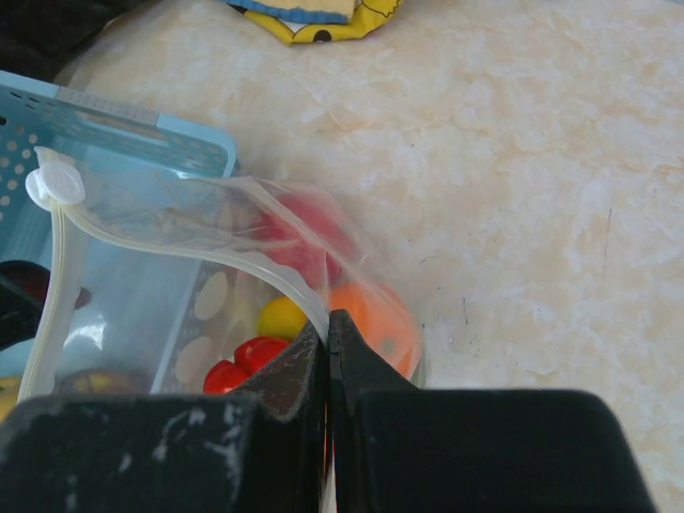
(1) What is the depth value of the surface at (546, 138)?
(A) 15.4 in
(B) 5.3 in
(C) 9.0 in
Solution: A
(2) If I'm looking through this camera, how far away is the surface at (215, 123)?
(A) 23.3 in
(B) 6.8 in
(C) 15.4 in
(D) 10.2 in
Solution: C
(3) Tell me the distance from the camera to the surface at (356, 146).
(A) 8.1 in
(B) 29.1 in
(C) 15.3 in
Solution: C
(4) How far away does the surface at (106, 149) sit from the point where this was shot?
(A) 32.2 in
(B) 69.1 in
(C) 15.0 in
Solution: C
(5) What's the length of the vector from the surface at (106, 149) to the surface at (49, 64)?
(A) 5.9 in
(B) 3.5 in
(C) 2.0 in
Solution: B
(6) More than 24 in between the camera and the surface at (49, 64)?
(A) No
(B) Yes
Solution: A
